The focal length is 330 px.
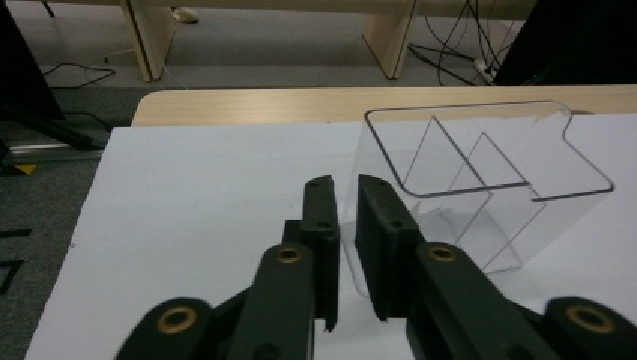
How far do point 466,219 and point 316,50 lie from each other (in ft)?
6.45

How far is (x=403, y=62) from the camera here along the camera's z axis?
192.6cm

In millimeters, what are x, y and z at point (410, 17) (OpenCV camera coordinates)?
(440, -777, 1542)

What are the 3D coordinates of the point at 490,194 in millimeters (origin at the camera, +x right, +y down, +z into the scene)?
(78, 6, 146)

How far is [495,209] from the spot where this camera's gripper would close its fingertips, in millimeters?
88

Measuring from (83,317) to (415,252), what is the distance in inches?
7.82

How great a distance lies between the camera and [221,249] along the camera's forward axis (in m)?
0.22

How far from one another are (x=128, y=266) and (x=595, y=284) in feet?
1.04

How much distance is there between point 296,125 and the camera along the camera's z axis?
1.051ft

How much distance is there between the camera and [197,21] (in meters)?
2.05

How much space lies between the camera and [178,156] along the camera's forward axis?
0.900 ft

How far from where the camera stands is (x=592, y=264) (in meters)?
0.24

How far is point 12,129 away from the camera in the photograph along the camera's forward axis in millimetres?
1193

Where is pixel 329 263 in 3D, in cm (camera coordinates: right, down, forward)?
(0.3, 2.0, 7.8)

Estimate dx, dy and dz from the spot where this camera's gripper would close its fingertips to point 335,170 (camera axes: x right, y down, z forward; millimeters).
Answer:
(5, -16, 168)

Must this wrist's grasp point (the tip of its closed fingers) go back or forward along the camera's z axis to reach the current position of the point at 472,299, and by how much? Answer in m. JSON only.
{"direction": "back", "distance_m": 0.057}

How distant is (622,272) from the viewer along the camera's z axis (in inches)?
9.34

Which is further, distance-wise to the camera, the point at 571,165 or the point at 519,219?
the point at 571,165

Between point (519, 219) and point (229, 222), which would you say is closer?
point (519, 219)

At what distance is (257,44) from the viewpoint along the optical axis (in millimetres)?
1925

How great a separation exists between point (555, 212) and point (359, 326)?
12.6 cm

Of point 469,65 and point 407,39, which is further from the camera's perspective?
point 469,65

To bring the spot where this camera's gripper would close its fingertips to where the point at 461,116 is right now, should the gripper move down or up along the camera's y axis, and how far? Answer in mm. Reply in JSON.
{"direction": "up", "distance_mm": 45}

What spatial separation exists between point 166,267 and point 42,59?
6.459ft

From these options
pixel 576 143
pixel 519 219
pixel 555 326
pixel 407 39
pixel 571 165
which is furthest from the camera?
pixel 407 39

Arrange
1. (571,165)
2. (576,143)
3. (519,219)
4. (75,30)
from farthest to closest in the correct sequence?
(75,30)
(576,143)
(571,165)
(519,219)

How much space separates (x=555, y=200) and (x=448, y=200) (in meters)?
0.07
